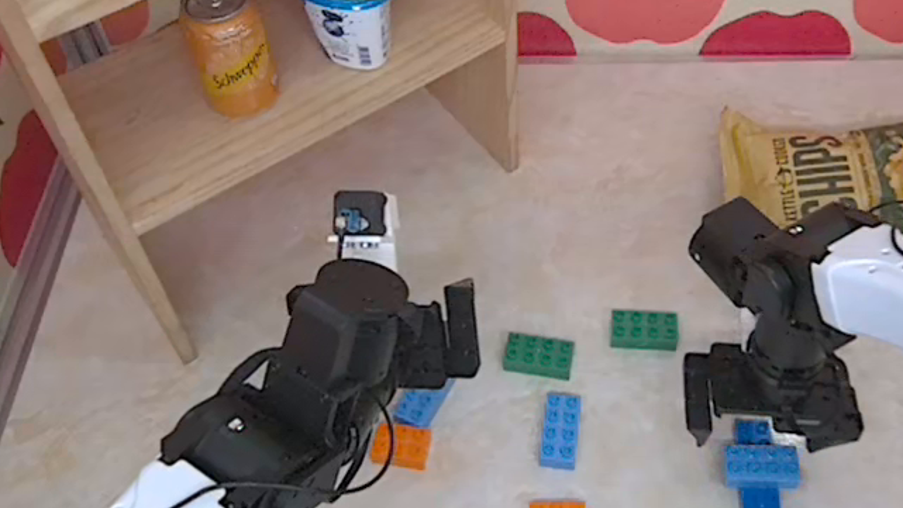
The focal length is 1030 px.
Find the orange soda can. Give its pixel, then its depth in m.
(227, 38), 0.818 m
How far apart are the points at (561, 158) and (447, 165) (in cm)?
12.7
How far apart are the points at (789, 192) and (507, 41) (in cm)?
31.9
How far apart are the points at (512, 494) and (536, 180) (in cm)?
35.5
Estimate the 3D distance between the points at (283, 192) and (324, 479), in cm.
55.8
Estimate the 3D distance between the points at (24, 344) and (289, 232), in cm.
27.6
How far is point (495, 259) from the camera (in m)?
1.060
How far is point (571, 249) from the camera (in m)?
1.074
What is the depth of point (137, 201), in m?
0.841
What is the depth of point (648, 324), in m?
0.992
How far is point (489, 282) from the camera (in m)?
1.045
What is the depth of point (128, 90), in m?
0.924
